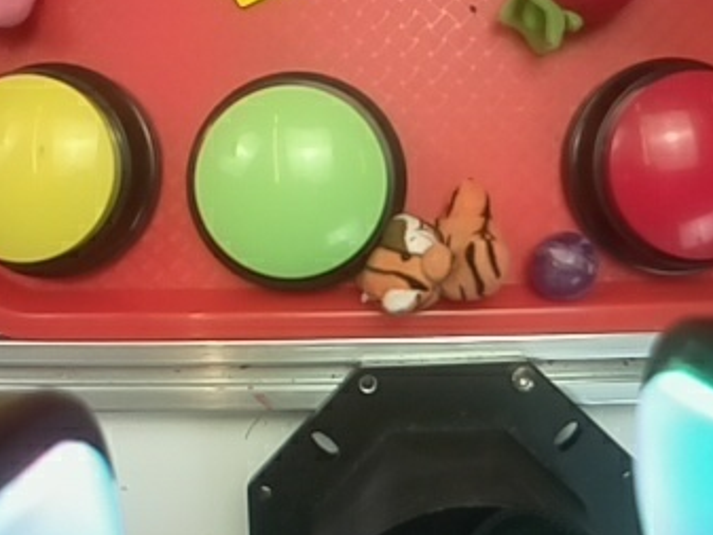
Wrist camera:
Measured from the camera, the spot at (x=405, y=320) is 27.6 cm away.
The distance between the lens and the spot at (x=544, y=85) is 27.8 cm.
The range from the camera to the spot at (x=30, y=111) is 25.5 cm.
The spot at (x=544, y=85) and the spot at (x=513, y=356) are 11.1 cm apart.
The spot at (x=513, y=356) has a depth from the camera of 28.3 cm.
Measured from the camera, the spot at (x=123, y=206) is 26.8 cm away.
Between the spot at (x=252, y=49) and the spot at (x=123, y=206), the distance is 8.1 cm.
